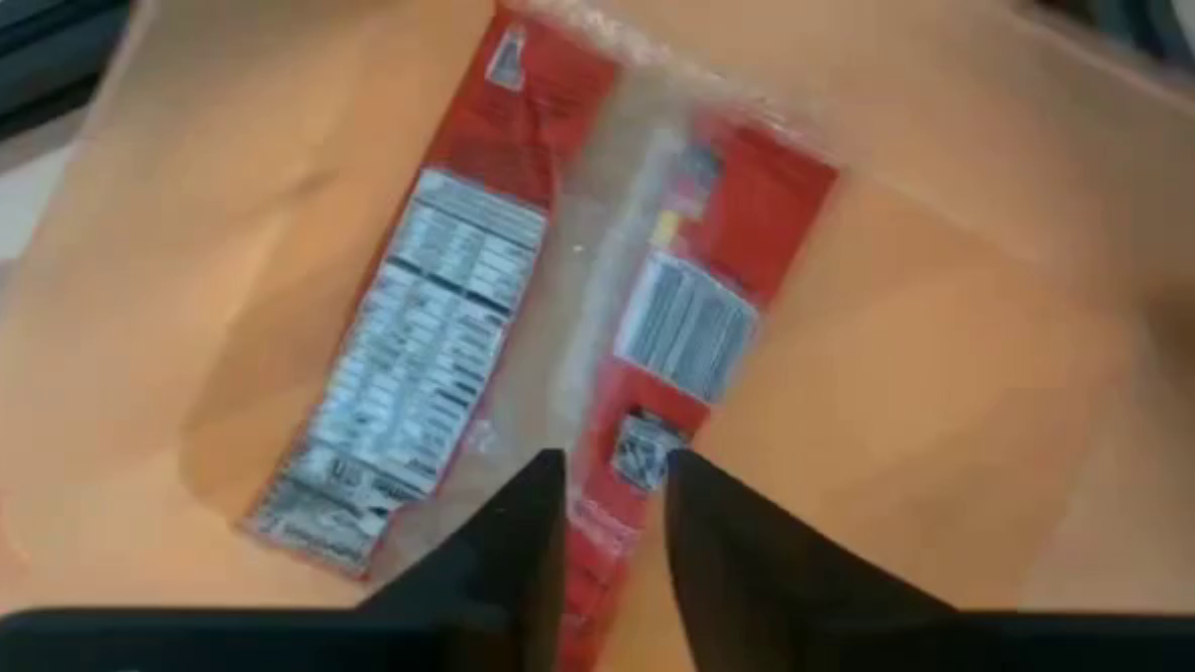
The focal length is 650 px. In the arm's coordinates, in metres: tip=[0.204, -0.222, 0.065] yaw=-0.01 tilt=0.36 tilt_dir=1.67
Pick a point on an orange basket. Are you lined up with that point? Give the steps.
Orange basket: pixel (915, 404)
Where the gripper would land: (604, 431)
Error right in the image ≈ 0.088 m
Error up in the image ≈ 0.008 m
Image right, in the arm's axes = (cos(yaw), sin(yaw)) = (cos(-0.01), sin(-0.01)) = (1.000, -0.010)
Image up, in the arm's axes = (-sin(yaw), cos(yaw)) = (0.010, 1.000)
Move = error right * image right + error up * image up = 0.088 * (1.000, -0.010) + 0.008 * (0.010, 1.000) = (0.088, 0.007) m
Target = tip + move = (0.204, -0.222) + (0.088, 0.007) = (0.292, -0.215) m
Length of the move = sqrt(0.088^2 + 0.007^2) = 0.088 m
Lined up (within 0.02 m)? 0.088 >= 0.02, so no
